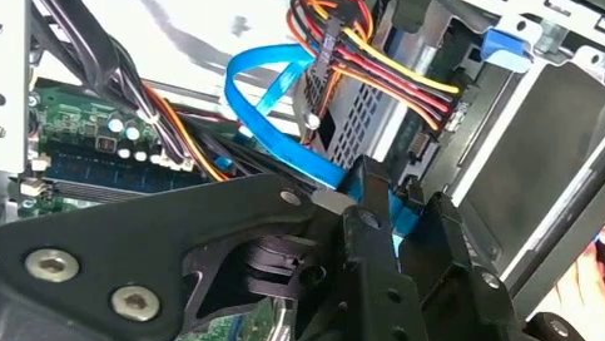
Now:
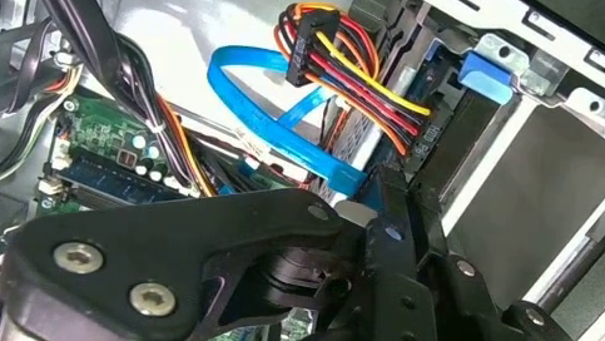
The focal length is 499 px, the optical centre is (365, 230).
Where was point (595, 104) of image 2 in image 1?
[596, 57]
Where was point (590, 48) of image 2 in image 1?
[599, 17]
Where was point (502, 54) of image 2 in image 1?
[519, 28]
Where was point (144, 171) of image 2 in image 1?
[128, 153]
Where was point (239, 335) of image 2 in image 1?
hidden
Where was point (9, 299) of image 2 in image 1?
on the gripper
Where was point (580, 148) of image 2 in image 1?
[563, 78]
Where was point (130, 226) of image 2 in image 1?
on the gripper
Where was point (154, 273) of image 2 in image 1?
on the gripper
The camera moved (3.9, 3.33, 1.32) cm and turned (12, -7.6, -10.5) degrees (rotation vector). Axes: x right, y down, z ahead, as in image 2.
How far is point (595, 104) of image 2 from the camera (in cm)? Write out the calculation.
In image 1: (596, 57)
Lens distortion: small
Corrected for the turn = (596, 57) rotated by (-12, 7.6, 10.5) degrees = (690, 210)
Parallax in y = 210 - 104 = 106 px
Pixels from centre = 210 - 230 = -20 px
Depth = (focal length × move down - pixels from centre × move ahead) / parallax = (499 × 3.33 - (-20) × 1.32) / 106 = (1661.67 - (-26.4)) / 106 = 1688.07 / 106 = 15.9 cm
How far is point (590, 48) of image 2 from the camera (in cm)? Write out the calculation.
In image 1: (599, 17)
Lens distortion: small
Corrected for the turn = (599, 17) rotated by (-12, 7.6, 10.5) degrees = (696, 172)
Parallax in y = 172 - 48 = 124 px
Pixels from centre = 172 - 230 = -58 px
Depth = (focal length × move down - pixels from centre × move ahead) / parallax = (499 × 3.33 - (-58) × 1.32) / 124 = (1661.67 - (-76.56)) / 124 = 1738.23 / 124 = 14.0 cm
